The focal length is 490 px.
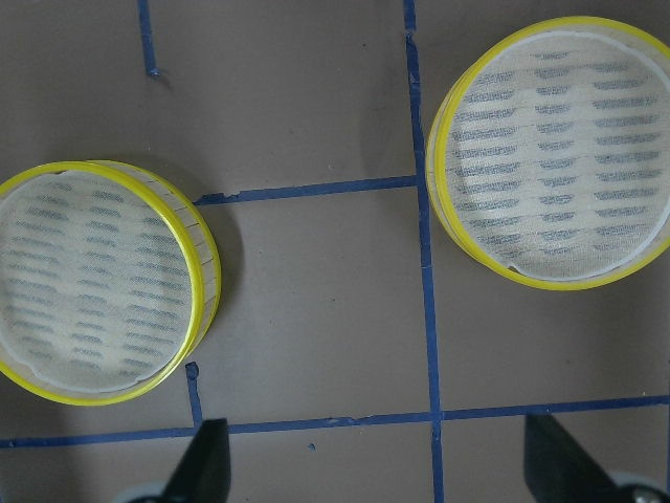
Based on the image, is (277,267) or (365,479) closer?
(277,267)

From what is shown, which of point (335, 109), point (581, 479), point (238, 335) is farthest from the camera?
point (238, 335)

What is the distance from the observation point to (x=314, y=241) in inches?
18.52

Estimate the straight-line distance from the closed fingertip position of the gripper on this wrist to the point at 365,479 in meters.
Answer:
0.39

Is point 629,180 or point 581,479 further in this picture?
point 629,180

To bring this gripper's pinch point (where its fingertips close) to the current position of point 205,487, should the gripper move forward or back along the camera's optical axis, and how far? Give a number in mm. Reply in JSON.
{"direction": "back", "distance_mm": 39}

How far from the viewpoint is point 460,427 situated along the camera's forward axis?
49.4cm

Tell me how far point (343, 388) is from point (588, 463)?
39.1 centimetres

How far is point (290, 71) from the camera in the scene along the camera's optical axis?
0.45m

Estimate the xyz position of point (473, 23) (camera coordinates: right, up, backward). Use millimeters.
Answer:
(122, 204, -434)

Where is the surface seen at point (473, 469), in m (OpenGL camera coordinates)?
(0.140, -0.224, -0.500)

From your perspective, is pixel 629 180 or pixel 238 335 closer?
pixel 629 180

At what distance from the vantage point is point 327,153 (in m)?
0.46

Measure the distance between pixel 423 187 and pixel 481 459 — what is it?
284mm

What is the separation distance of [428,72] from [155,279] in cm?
31.7

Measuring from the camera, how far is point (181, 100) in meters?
0.46

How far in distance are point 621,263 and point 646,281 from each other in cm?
6.2

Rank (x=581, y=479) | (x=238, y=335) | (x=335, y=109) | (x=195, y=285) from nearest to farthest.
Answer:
(x=581, y=479) < (x=195, y=285) < (x=335, y=109) < (x=238, y=335)

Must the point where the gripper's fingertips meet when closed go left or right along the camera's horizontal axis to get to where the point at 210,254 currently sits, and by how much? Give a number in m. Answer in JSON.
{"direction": "left", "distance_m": 0.130}

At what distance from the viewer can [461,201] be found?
428 millimetres

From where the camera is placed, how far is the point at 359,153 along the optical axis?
1.495ft

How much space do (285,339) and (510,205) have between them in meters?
0.25

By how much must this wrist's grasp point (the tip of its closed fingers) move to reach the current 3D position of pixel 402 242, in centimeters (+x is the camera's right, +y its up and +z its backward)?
(5.1, 6.6, -30.7)

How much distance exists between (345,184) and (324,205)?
0.095ft

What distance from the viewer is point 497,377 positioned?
484 millimetres

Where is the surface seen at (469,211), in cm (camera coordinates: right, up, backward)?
(11.7, 3.6, -43.0)

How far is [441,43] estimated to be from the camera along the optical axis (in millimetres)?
438
